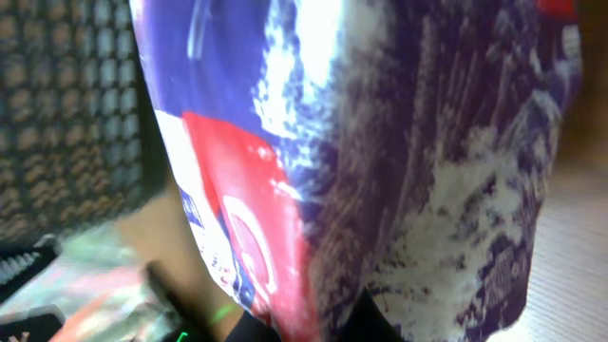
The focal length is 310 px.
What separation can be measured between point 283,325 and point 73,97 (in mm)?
426

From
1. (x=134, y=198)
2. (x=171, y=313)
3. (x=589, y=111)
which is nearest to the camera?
(x=589, y=111)

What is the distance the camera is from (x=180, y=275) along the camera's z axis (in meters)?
0.53

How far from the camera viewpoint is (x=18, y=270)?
0.768 feet

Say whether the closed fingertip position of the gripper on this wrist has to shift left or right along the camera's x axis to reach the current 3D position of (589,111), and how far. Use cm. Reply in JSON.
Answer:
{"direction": "right", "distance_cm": 13.7}

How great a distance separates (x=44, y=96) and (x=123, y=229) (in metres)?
0.46

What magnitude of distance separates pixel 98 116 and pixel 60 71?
0.06 metres

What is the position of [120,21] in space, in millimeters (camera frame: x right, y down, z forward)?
(-227, -186, 383)

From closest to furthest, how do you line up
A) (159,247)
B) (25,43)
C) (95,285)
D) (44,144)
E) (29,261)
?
1. (29,261)
2. (25,43)
3. (44,144)
4. (159,247)
5. (95,285)

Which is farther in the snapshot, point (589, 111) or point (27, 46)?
point (27, 46)

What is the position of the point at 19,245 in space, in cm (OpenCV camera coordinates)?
(-22.0, 5.9, 23.8)

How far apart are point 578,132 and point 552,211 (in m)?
0.04

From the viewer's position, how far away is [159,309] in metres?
0.57

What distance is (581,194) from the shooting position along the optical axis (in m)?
0.15

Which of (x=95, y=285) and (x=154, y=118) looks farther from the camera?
(x=95, y=285)

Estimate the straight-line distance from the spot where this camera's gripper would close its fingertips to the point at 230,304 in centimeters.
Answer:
38.0

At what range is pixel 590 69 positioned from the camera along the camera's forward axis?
0.466 feet

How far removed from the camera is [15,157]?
342 millimetres

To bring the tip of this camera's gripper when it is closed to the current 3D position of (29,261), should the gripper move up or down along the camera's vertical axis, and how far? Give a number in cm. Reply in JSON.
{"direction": "down", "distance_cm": 3.7}

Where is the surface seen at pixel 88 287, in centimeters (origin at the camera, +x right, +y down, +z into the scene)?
(-55.0, 30.5, 79.0)

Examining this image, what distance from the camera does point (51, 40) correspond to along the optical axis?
33.7 centimetres

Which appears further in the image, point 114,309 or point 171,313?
point 114,309

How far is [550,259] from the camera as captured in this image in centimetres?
16.6

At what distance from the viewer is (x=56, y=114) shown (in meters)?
0.36

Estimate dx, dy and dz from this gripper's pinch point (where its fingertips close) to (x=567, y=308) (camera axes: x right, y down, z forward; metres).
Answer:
(0.144, 0.040, 0.070)

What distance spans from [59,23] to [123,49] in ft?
0.23
